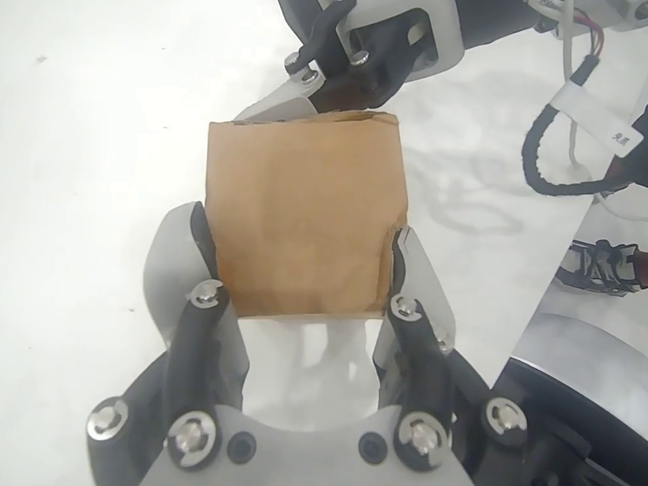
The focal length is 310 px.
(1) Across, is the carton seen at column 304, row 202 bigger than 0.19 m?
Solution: no
